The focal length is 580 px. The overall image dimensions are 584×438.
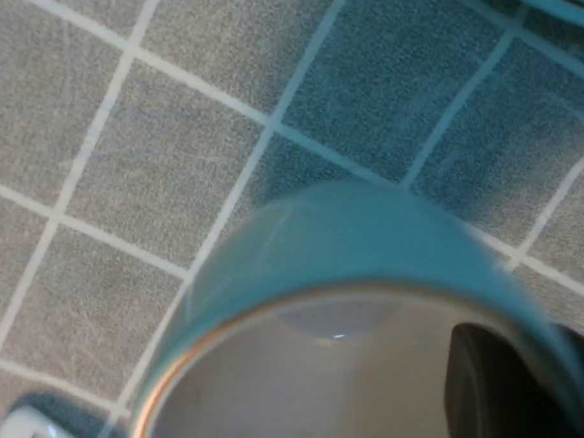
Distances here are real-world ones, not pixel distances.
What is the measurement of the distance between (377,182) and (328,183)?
0.51 inches

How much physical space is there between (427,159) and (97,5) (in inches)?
3.51

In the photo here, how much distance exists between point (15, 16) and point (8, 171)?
3.8 cm

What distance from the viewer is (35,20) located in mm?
136

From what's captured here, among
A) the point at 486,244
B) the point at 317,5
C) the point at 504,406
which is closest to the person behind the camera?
the point at 504,406

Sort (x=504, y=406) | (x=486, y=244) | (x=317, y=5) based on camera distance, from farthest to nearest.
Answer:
(x=486, y=244) > (x=317, y=5) > (x=504, y=406)

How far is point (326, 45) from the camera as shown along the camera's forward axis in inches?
5.55

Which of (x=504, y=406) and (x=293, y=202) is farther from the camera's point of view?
(x=293, y=202)

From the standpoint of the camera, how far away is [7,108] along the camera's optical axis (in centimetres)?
14.1

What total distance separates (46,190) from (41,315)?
3.6cm

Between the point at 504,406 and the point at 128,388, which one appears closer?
the point at 504,406

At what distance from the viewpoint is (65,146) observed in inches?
5.70

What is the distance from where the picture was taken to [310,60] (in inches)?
5.58

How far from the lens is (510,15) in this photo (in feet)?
0.46

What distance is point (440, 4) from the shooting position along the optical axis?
0.14m

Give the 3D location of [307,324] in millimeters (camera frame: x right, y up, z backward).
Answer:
(4, -28, -153)

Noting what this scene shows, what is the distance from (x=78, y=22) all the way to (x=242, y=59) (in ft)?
0.13

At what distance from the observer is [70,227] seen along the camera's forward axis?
15.1cm

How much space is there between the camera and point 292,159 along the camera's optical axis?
0.489 ft

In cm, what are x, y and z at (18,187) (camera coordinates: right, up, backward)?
(-7.0, 0.8, -14.7)

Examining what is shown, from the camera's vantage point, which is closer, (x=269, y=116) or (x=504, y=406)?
(x=504, y=406)

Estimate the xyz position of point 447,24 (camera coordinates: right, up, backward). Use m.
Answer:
(0.037, 0.047, -0.140)
